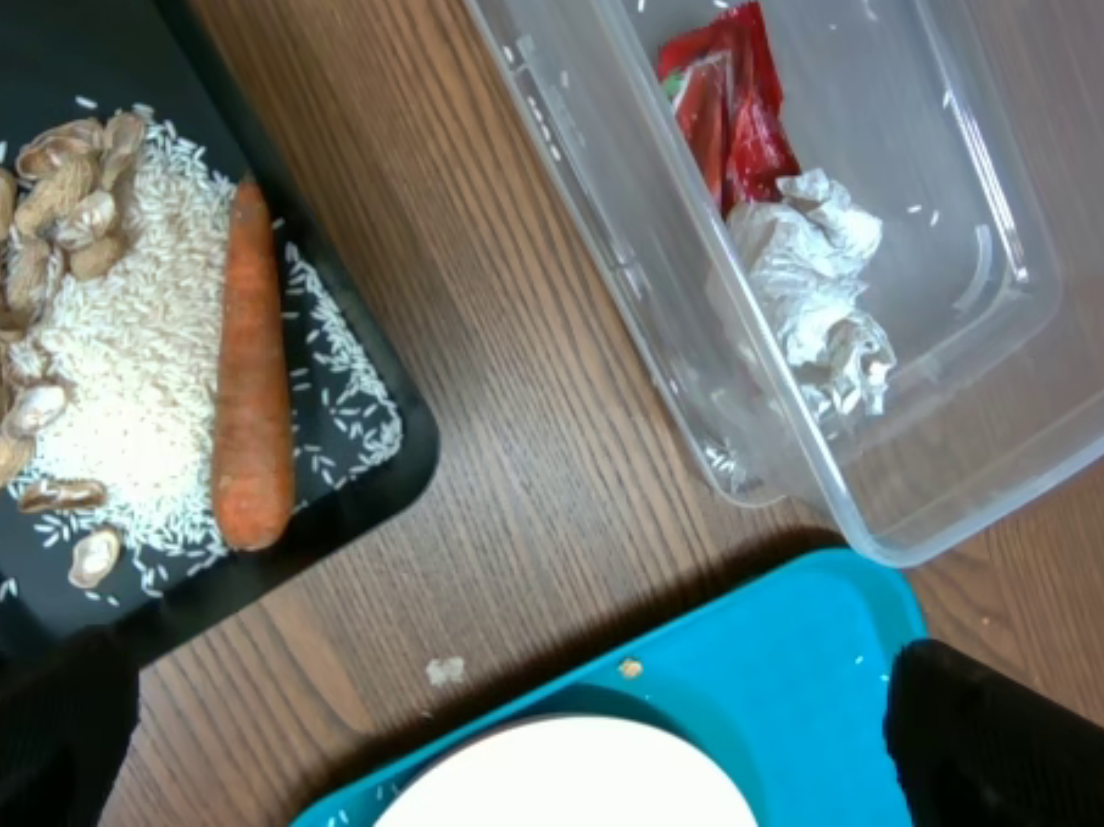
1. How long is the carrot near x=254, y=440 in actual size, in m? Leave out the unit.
0.124
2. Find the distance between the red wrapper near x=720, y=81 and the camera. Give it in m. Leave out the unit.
0.290
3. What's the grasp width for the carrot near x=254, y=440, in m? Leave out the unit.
0.021
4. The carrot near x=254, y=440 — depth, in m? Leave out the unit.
0.265
